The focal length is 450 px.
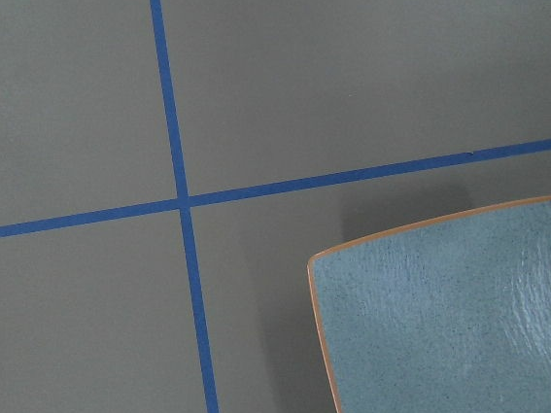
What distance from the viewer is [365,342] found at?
35.5 cm

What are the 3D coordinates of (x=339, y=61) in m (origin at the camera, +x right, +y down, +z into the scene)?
(0.061, -0.138, 0.433)

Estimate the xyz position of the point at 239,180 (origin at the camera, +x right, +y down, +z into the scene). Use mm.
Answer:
(-34, -24, 419)

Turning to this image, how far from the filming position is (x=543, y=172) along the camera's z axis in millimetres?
424

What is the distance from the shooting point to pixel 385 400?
35.2cm

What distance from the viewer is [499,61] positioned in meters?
0.435

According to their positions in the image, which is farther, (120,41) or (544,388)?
(120,41)

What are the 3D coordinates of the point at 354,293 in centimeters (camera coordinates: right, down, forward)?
(6.1, 6.8, 35.4)

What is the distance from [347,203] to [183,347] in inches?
7.79

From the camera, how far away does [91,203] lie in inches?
16.32

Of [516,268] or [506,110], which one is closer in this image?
[516,268]

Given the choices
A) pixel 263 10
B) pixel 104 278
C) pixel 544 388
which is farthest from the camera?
pixel 263 10

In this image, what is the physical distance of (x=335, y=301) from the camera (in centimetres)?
34.9

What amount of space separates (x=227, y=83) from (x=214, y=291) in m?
0.196

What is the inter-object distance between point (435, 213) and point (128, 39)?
333 millimetres

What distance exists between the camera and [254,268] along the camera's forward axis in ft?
1.348

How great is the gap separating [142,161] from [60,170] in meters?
0.077

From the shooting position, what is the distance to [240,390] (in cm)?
40.0

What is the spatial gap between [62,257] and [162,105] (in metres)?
0.168

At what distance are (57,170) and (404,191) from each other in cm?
32.3

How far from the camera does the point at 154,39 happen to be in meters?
0.432

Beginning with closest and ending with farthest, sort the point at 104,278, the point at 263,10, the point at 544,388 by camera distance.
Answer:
1. the point at 544,388
2. the point at 104,278
3. the point at 263,10

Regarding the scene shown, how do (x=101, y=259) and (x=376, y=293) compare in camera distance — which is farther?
(x=101, y=259)
